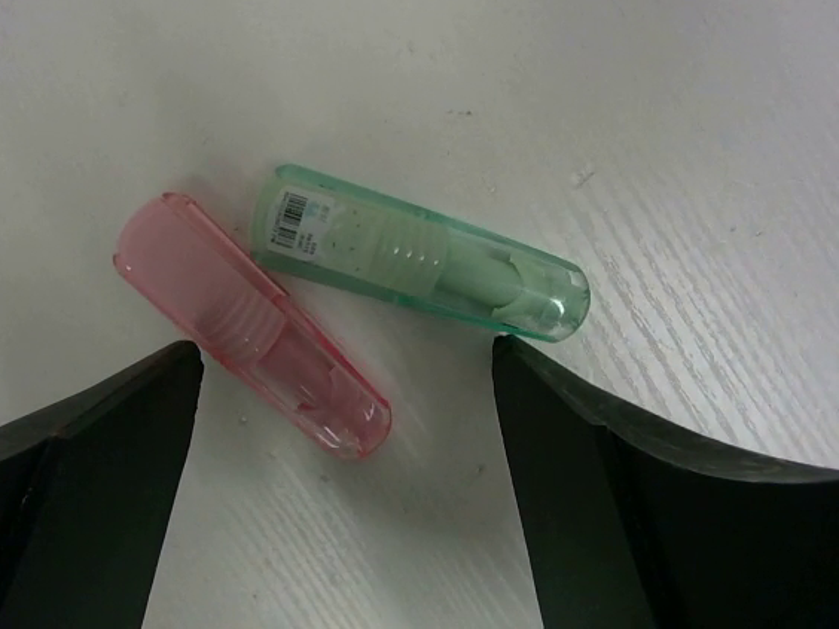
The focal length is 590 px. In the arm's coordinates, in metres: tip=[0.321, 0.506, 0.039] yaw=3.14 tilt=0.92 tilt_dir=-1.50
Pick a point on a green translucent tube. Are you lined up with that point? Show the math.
Green translucent tube: at (322, 228)
Where the gripper would land if lowered vertically: (347, 351)
Gap right in the picture ≈ -0.004 m
Gap up in the picture ≈ 0.031 m
Picture right, in the arm's axes = (cos(yaw), sin(yaw)) = (cos(3.14), sin(3.14)) = (-1.000, 0.002)
Picture up, in the arm's axes = (-sin(yaw), cos(yaw)) = (-0.002, -1.000)
Move = gap right × picture right + gap up × picture up = -0.004 × (-1.000, 0.002) + 0.031 × (-0.002, -1.000) = (0.004, -0.031) m
Goal = tip + move = (0.321, 0.506) + (0.004, -0.031) = (0.325, 0.475) m
Distance to move = √(0.004² + (-0.031)²) = 0.031 m
Lined up (within 0.02 m)? 0.031 ≥ 0.02, so no
